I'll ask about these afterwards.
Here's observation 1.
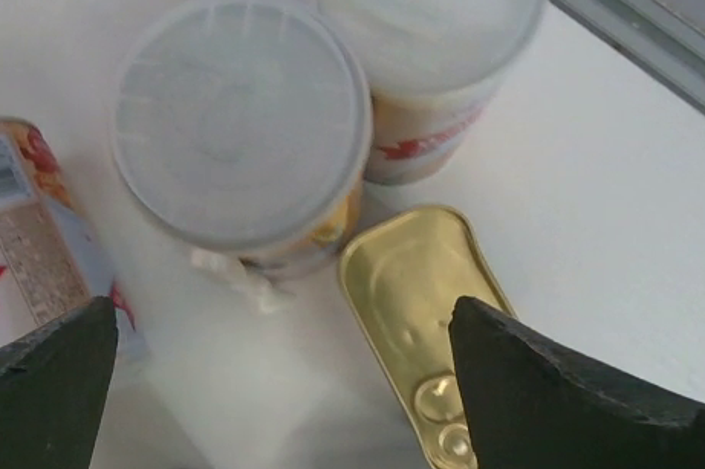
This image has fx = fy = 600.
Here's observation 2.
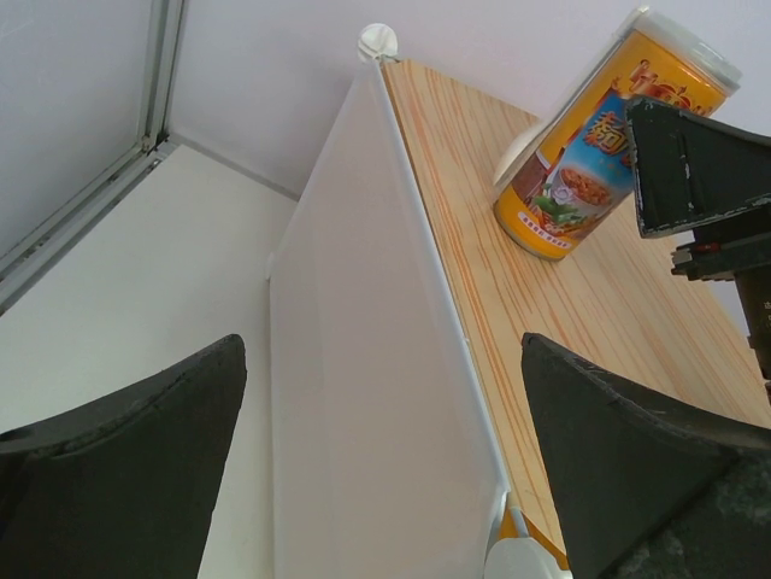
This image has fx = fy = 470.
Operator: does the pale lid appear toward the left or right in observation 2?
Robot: right
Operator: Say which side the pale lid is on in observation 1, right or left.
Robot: left
